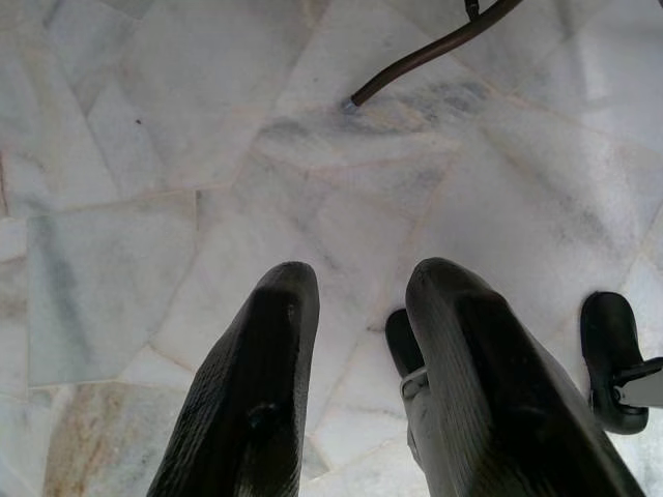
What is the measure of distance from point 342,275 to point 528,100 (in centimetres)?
42.4

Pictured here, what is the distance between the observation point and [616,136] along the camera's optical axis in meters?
0.668

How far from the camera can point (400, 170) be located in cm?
71.2

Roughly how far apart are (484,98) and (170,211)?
1.927 feet

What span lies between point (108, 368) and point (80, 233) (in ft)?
0.855

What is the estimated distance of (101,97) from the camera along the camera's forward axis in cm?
84.7

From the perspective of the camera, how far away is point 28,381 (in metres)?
0.779

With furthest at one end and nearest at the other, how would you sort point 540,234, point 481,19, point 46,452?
point 46,452 → point 540,234 → point 481,19

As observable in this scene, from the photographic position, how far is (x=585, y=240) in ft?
2.132

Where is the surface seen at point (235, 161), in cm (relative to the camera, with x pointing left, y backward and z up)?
(18.1, -76.5, 16.3)

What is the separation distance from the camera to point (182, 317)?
0.745 meters

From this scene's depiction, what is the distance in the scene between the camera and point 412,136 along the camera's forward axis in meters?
0.715

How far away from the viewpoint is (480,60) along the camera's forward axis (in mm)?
714

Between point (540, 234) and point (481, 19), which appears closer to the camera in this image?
point (481, 19)

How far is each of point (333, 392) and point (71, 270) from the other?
54.2cm

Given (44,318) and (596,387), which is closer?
(596,387)

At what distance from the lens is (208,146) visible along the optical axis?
30.73 inches

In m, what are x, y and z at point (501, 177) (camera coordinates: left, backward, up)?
(-0.271, -0.684, 0.119)

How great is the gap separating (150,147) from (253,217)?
0.260 metres

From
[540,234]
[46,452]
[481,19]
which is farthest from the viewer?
[46,452]

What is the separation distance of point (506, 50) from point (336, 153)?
336 mm

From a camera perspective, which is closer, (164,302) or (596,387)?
(596,387)

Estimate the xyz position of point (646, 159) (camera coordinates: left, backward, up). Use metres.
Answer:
(-0.487, -0.655, 0.142)
